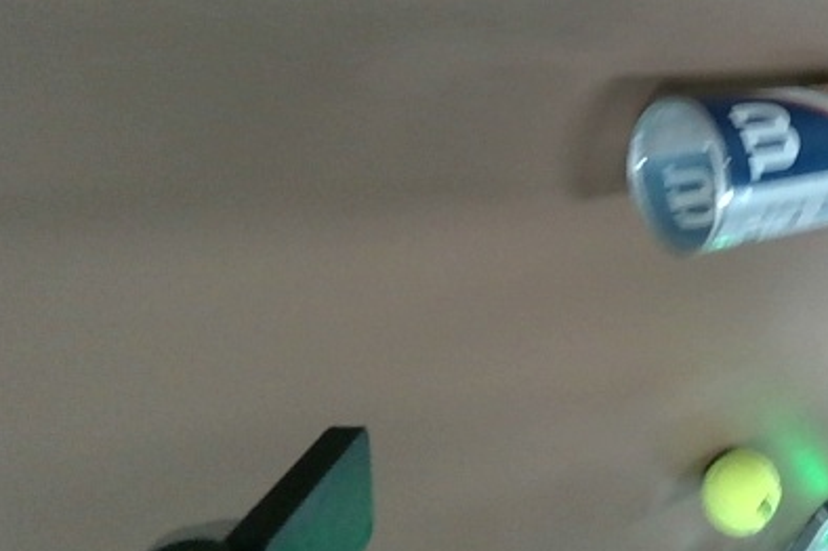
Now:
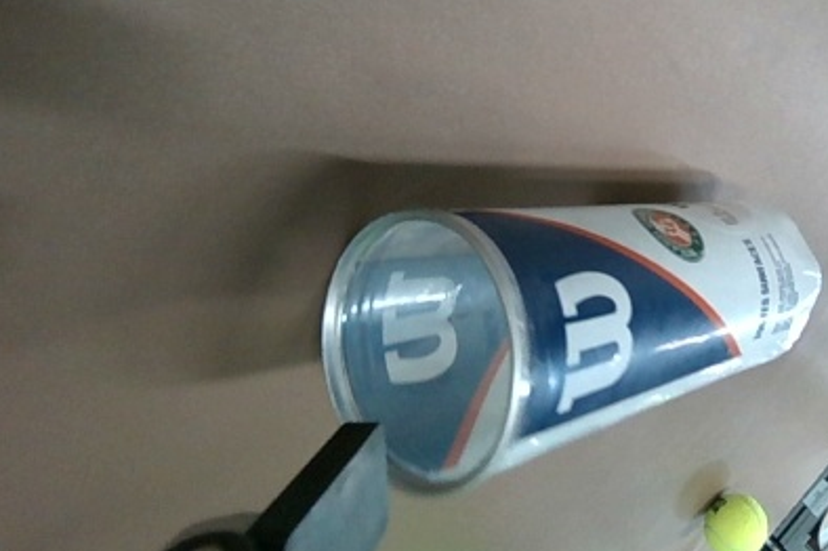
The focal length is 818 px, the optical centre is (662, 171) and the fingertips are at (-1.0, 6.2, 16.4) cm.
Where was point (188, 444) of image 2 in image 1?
[564, 245]
